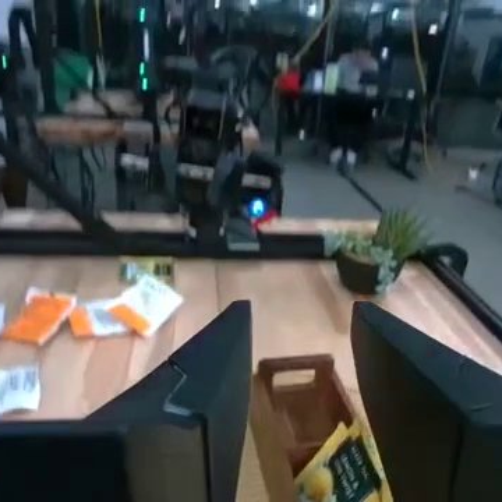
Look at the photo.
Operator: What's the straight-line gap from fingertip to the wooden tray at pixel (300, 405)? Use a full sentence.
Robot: From the end effector fingertips to the wooden tray at pixel (300, 405) it is 33.5 centimetres.
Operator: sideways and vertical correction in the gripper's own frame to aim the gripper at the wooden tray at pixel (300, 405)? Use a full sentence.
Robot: The sideways and vertical offset from the gripper's axis to the wooden tray at pixel (300, 405) is 1.8 centimetres to the right and 22.7 centimetres down.
